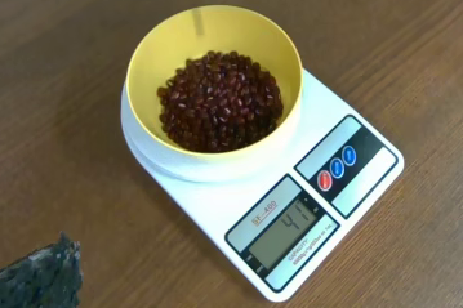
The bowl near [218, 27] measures 0.118 m across.
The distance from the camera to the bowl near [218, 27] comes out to 0.323 m.
